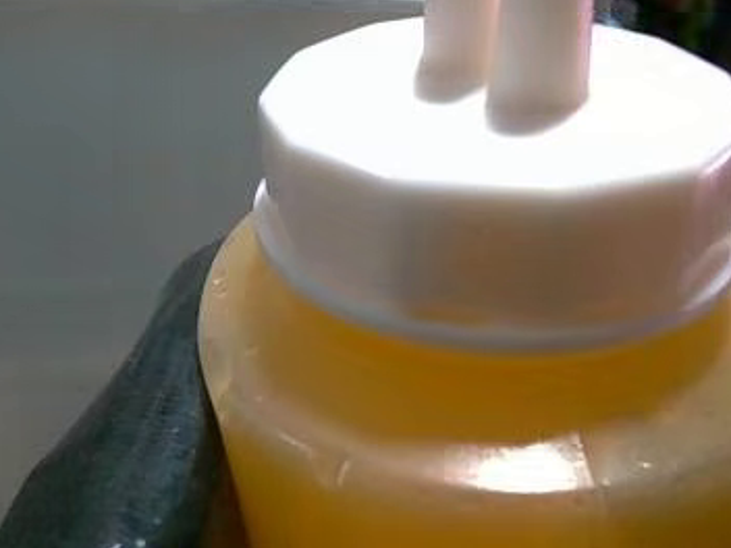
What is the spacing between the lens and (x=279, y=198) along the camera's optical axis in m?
0.06

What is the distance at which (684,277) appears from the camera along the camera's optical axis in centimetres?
6.0

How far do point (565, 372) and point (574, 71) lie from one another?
22mm

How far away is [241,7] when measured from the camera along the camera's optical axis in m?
0.36

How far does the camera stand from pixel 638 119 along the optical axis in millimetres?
61

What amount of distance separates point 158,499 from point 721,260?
0.04 meters

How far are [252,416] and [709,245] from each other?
0.04 metres

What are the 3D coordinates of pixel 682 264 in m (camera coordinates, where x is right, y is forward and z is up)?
(0.023, 0.060, 0.001)

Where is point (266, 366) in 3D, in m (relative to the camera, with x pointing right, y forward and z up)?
(-0.007, 0.063, -0.007)

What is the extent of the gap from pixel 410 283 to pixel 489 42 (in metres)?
0.02

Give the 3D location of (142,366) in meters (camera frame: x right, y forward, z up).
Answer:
(-0.018, 0.068, -0.007)

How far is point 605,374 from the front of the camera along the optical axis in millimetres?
59

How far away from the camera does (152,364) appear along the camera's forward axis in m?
0.07

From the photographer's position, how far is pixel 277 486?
62 mm

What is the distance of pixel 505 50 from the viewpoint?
0.06 m

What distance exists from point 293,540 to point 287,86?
0.115ft

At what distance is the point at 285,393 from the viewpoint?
62 millimetres
